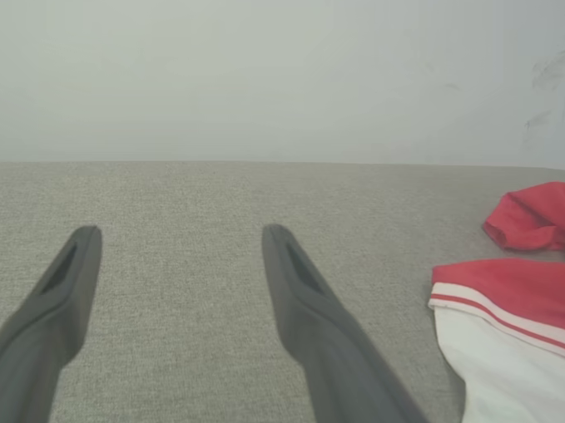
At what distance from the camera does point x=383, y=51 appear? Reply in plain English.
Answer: Estimated at 25.8 in.
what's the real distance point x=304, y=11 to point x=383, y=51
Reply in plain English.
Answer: ~5.7 in
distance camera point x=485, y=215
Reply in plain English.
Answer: Estimated at 17.5 in.
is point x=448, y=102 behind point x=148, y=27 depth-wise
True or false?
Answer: true
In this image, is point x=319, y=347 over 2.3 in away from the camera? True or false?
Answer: true
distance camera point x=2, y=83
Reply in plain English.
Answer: The depth is 18.9 in.
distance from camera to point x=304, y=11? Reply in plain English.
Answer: The depth is 22.9 in.
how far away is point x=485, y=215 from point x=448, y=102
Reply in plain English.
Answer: I get 14.3 in.
